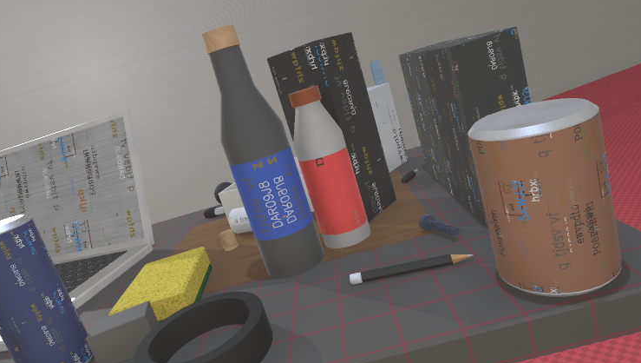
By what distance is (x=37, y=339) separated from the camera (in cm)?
33.6

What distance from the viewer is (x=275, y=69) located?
48.2cm

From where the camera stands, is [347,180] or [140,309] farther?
[347,180]

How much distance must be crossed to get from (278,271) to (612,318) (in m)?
0.261

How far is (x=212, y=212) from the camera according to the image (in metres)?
0.700

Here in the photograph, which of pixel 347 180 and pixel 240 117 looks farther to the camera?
pixel 347 180

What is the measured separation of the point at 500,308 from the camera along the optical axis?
0.922ft

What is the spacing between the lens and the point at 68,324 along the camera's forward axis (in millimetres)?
354

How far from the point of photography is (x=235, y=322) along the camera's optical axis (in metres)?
0.359

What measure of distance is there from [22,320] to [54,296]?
0.083 feet

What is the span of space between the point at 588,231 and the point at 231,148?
0.275 m

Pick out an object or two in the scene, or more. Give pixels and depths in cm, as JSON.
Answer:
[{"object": "bottle", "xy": [328, 172], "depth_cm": 42.2}, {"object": "can", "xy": [26, 300], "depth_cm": 33.1}, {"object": "cylinder", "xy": [228, 240], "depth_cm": 53.0}]

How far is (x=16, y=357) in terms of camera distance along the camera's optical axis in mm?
339

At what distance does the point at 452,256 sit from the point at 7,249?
13.25 inches

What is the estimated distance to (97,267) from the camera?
582 millimetres

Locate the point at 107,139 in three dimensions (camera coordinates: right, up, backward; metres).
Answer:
(-0.316, 0.063, -0.646)

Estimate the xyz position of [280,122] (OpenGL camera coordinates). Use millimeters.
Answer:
(-37, 54, -400)
